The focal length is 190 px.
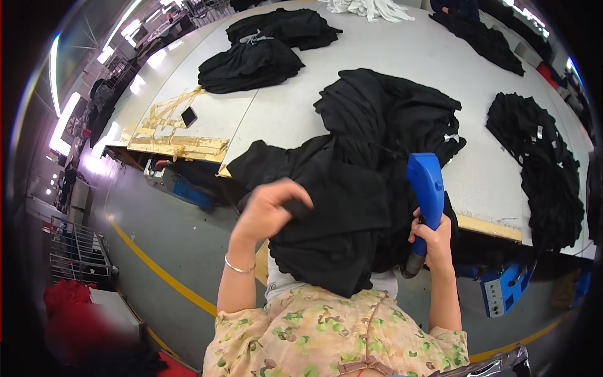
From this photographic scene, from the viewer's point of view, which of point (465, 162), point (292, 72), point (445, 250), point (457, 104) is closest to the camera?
point (445, 250)

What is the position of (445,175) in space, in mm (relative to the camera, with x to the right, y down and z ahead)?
(437, -65, 500)

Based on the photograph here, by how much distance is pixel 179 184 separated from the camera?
3.626ft

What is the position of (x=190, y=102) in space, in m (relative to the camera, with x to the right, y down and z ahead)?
(-0.700, -0.549, 0.877)

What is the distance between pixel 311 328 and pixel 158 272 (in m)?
2.292

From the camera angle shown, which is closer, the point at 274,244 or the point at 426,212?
the point at 426,212

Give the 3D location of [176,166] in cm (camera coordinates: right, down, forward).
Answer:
(-85.1, -19.1, 101.0)

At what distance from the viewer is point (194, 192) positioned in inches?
49.28

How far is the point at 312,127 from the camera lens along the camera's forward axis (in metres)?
0.645

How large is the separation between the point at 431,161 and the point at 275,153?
455mm

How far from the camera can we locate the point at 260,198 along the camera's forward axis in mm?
284

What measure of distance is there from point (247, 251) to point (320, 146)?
290 mm

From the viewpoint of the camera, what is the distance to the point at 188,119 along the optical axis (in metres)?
0.821

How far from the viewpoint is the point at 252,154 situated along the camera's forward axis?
0.623 meters

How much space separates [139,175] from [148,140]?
1.687m

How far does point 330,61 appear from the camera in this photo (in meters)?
0.749

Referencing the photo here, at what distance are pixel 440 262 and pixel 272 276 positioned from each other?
44.9 centimetres

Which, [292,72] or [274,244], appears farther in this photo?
[292,72]

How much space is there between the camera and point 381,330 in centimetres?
22.5

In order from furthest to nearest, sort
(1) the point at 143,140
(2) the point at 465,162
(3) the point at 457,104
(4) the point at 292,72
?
(1) the point at 143,140 → (4) the point at 292,72 → (2) the point at 465,162 → (3) the point at 457,104

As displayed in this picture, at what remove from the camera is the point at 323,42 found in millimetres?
782

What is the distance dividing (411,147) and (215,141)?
725 mm

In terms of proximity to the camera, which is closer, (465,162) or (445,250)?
(445,250)
